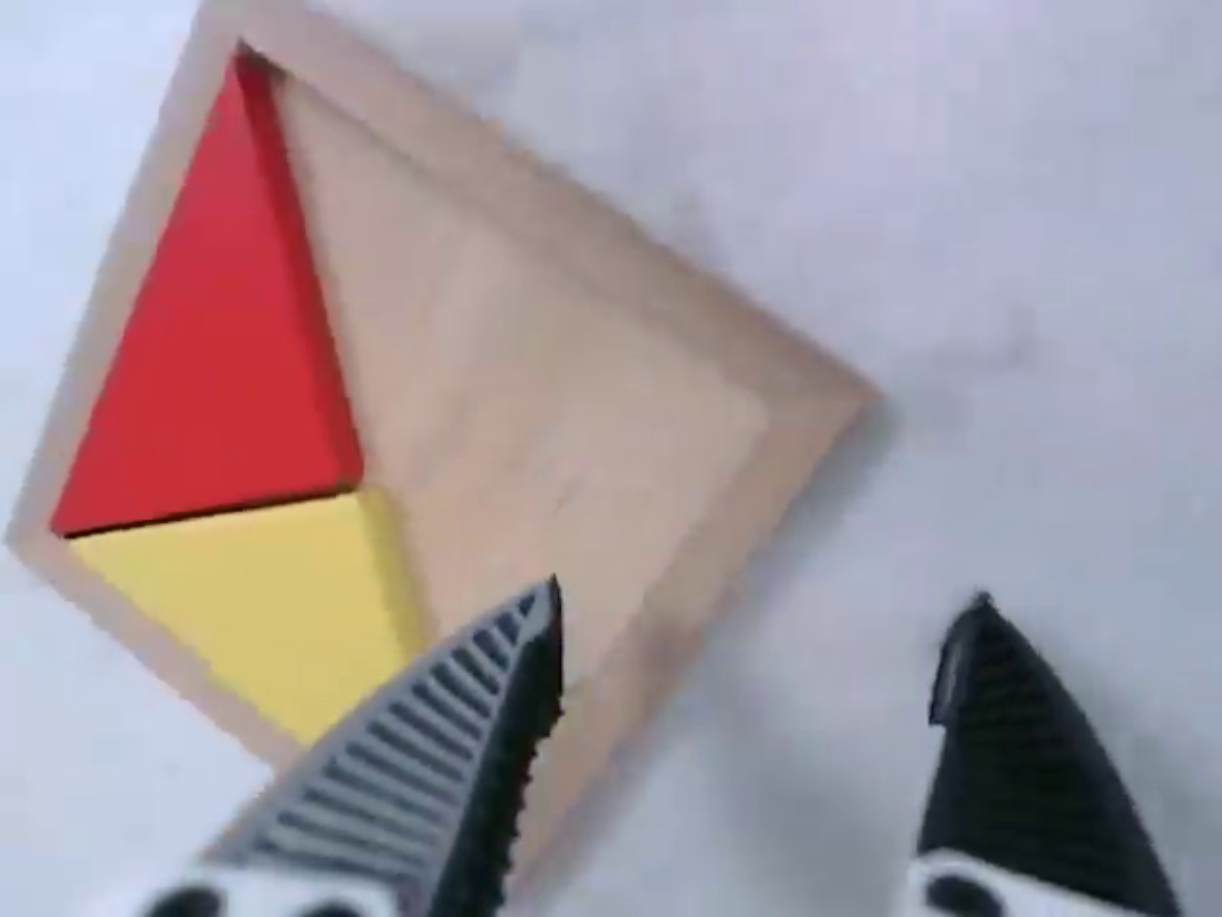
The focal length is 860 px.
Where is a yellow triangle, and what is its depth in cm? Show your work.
Position in the image: (291, 597)
Edges: (236, 513), (270, 718)
Size in pixels = √((270 - 236)² + (718 - 513)²) = 208 px
True size ≈ 4.1 cm
Depth = focal length · true size / size in pixels = 860 · 4.1 / 208 = 17.0 cm
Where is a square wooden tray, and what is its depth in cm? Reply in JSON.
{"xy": [579, 411], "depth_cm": 13.7}
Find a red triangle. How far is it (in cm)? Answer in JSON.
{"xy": [222, 405], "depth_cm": 15.3}
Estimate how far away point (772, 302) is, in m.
0.124
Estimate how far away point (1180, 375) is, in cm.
11.1
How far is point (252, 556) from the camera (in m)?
0.160
